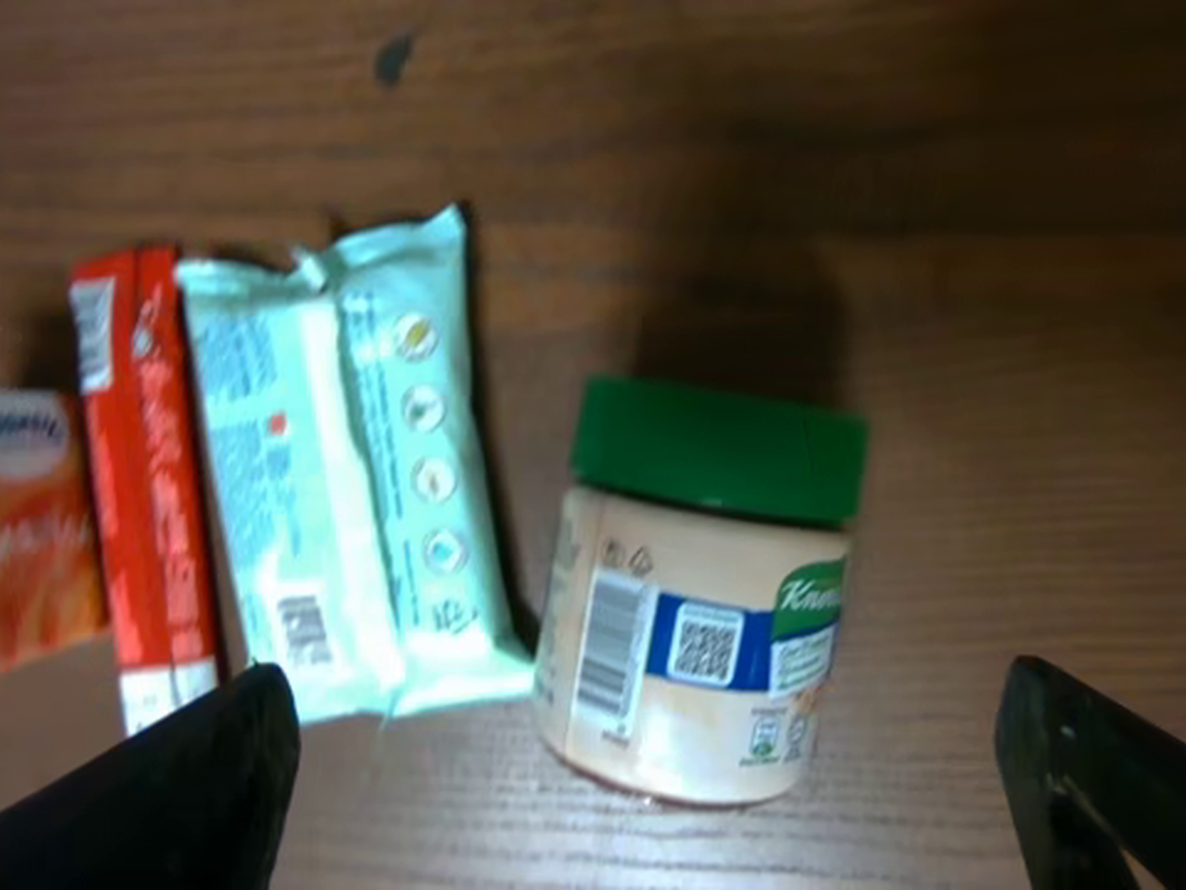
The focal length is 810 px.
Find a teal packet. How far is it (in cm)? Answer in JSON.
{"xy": [332, 359], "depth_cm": 20.9}
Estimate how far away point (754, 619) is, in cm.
15.5
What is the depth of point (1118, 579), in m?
0.208
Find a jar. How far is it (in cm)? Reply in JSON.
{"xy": [710, 498], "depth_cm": 15.5}
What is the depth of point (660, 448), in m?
0.158
